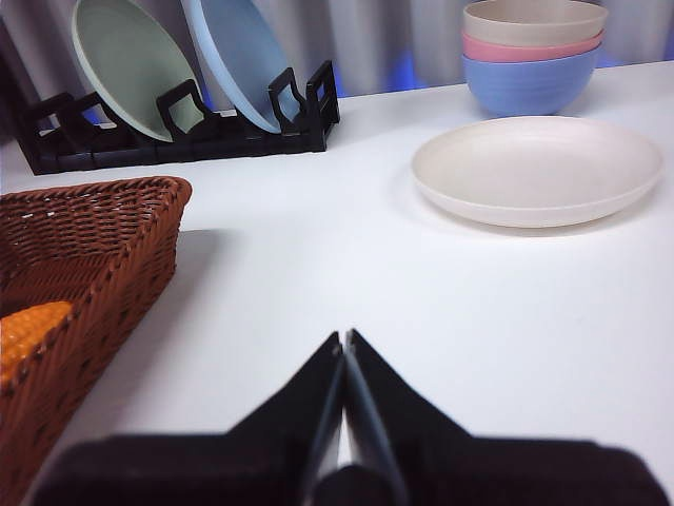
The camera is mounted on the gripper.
Input: Is point x=576, y=148 further back in the scene than point x=44, y=92?
Output: no
Input: How far is point x=355, y=338 from me, looking through this camera? Use a full sentence.
Output: The range from the camera to point x=355, y=338 is 0.121 meters.
Input: Checking: how far is point x=394, y=106 from my camera right now? Use a full sentence.
Output: Point x=394, y=106 is at a depth of 0.687 meters.
Input: How far is point x=389, y=158 from where the picture was taken? Use a full sentence.
Output: The camera sees point x=389, y=158 at a depth of 0.527 meters.
